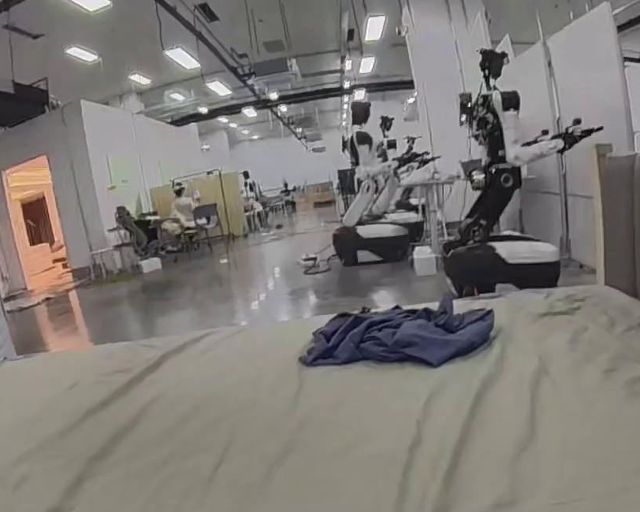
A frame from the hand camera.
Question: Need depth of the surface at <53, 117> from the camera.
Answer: Its depth is about 641 cm.

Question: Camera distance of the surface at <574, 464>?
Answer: The camera is 40 cm from the surface at <574, 464>.

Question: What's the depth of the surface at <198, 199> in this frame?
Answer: It's 703 cm away.

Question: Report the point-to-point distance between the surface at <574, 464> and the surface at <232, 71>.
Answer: Estimated: 806 cm.

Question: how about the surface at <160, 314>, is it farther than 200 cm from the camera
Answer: yes

